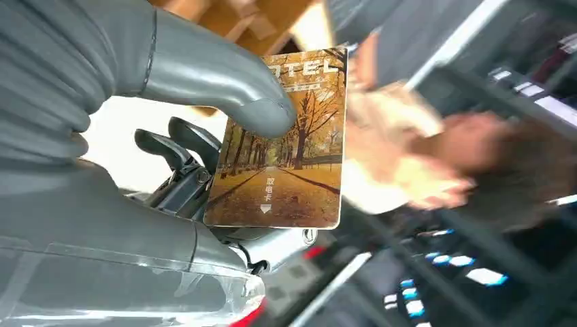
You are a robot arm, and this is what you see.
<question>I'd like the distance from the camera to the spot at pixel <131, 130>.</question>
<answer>385 mm</answer>
